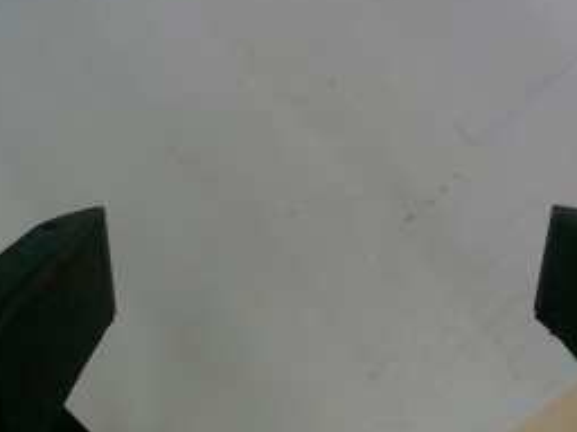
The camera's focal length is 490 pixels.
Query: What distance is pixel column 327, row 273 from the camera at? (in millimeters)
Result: Pixel column 327, row 273 sits about 240 mm away.
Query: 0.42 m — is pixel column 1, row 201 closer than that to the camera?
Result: Yes.
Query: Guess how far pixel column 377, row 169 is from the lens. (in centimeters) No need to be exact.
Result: Roughly 23 cm.
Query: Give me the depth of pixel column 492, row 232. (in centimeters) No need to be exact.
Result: I'd estimate 23 cm.
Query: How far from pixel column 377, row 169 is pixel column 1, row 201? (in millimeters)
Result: The distance is about 192 mm.
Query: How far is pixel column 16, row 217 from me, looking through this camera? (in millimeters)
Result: 250 mm, roughly.
